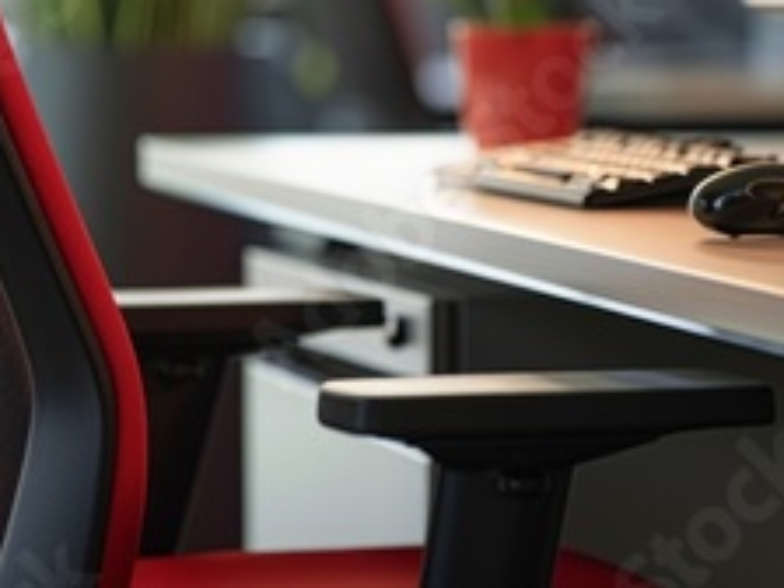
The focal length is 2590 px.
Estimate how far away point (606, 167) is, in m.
1.924
